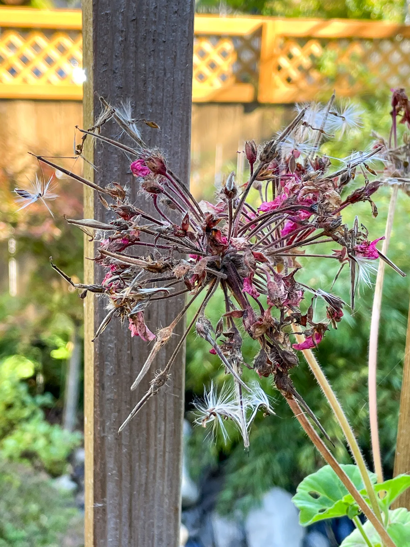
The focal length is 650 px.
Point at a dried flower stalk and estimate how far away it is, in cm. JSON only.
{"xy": [235, 254], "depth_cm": 25.7}
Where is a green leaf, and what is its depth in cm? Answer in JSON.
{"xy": [327, 495], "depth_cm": 37.8}
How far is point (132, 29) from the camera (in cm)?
29.6
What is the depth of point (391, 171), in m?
0.332
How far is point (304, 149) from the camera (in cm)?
29.8
